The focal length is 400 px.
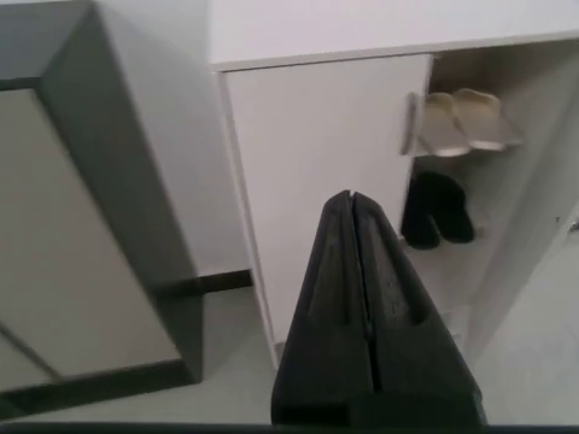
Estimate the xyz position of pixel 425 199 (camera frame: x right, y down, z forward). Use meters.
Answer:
(0.262, -0.033, 0.752)

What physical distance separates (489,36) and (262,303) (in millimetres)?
500

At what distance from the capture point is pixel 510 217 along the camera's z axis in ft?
2.139

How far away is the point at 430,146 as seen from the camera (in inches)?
22.56

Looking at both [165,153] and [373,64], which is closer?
[373,64]

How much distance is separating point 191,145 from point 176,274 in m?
0.255

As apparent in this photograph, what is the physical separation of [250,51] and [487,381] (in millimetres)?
830

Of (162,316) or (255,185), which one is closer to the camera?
(255,185)

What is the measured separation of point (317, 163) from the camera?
0.496 m

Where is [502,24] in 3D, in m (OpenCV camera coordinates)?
(0.239, -0.216, 0.431)

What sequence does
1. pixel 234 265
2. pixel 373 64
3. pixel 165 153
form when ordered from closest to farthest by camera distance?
pixel 373 64 < pixel 165 153 < pixel 234 265

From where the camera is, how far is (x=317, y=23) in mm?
450

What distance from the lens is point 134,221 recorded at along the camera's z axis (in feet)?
1.970

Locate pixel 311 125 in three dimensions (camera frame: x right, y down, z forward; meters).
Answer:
(0.026, -0.104, 0.458)

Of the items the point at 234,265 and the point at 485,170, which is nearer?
the point at 485,170

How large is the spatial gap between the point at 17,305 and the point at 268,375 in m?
0.494

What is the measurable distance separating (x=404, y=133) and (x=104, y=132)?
38.3 cm

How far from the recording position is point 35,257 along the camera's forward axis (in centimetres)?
54.5

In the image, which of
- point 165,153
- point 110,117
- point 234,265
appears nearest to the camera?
point 110,117

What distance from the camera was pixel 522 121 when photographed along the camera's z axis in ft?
1.936

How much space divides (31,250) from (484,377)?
2.876ft

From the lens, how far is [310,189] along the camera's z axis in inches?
20.67

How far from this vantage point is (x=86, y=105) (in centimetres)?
48.9
